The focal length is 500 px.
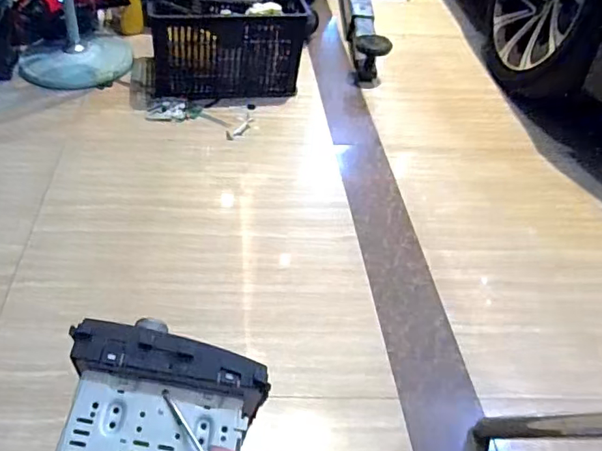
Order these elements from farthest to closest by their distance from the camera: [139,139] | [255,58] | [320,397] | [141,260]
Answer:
1. [255,58]
2. [139,139]
3. [141,260]
4. [320,397]

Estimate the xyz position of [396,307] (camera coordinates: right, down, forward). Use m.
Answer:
(0.207, 0.183, 1.149)

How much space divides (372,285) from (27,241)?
841 mm

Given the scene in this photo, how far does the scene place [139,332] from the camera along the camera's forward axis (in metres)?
0.28

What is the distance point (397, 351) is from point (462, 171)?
739mm

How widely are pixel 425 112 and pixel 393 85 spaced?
7.35 inches

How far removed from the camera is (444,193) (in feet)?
5.00

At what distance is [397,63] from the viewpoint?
210.9 centimetres

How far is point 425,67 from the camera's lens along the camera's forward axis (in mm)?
2085

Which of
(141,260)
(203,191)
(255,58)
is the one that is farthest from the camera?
(255,58)

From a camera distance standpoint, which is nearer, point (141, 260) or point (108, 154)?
point (141, 260)

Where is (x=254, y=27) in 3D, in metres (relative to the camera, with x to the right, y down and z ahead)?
(-0.159, -0.661, 1.632)

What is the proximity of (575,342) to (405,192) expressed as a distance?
1.874 ft

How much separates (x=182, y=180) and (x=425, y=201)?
703 mm

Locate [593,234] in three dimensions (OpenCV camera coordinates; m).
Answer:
(0.713, 0.022, 1.342)

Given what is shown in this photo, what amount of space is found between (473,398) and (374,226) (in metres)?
0.48

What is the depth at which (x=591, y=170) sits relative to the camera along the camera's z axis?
5.452ft

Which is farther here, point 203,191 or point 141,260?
point 203,191

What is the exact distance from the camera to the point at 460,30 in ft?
7.41

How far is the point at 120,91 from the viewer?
1.71m

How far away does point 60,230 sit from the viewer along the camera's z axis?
1.18m

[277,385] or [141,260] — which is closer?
[277,385]

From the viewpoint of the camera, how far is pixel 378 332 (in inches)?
43.22
